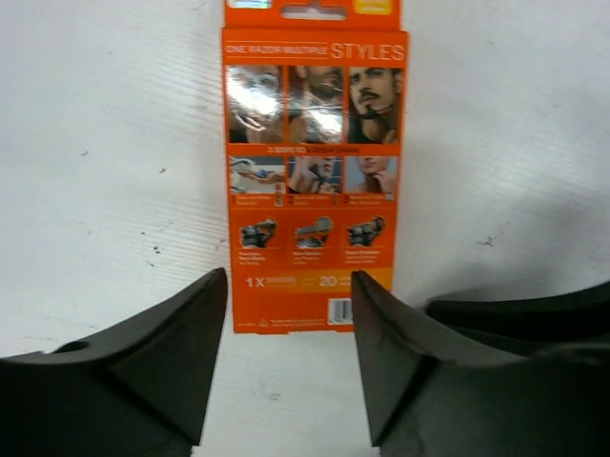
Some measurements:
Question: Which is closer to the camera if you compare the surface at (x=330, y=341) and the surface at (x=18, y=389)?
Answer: The surface at (x=18, y=389)

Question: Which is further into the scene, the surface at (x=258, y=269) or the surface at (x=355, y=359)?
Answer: The surface at (x=355, y=359)

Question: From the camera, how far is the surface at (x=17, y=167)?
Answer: 22.2 centimeters

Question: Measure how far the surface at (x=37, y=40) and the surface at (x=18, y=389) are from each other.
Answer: 23.2 centimeters

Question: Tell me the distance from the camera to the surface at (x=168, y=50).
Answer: 21.1 centimeters

